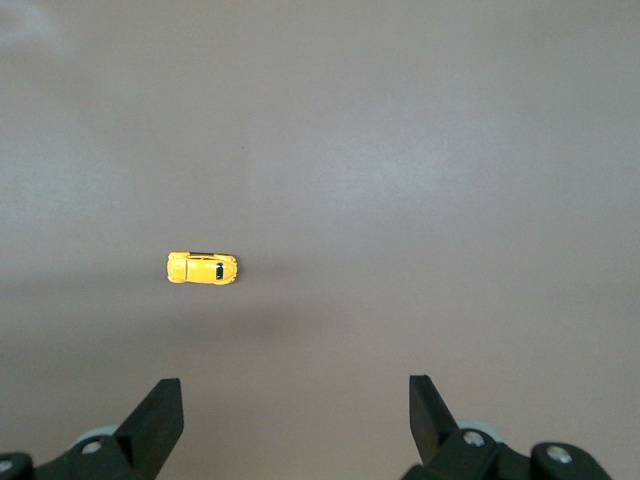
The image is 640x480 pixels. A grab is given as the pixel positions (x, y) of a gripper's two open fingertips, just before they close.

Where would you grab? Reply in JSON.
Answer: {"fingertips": [[204, 247], [204, 287]]}

